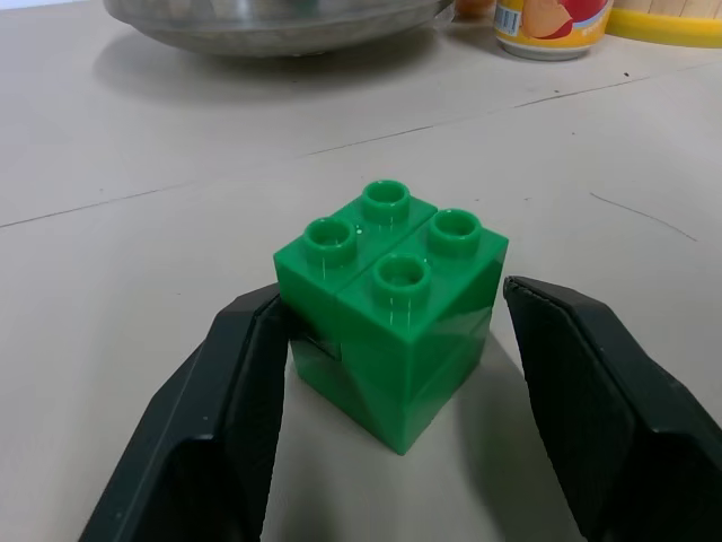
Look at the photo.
<question>what depth is the green cube @ x=389, y=321 at</question>
<answer>2.9 in</answer>
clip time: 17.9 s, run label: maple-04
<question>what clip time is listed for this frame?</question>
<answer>The listed clip time is 17.9 s.</answer>
<question>What's the distance between the point at x=635, y=363 and the green cube @ x=389, y=321?</question>
<answer>1.4 in</answer>
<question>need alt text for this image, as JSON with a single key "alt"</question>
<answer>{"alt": "Green studded toy bricks between two dark gripper fingers on a pale tabletop"}</answer>
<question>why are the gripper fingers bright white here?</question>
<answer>They aren't white, the gripper fingers are black or very dark.</answer>
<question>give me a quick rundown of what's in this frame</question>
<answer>A green, studded toy-brick cube sits on a pale, scratched surface between two dark gripper fingers. Behind it, partly cut off at the top, are a shiny metal bowl-like item, a can with a yellow and red label, and something with a yellow rim at the right.</answer>
<question>Depth estimate for the point at x=577, y=49, please.</question>
<answer>9.6 in</answer>
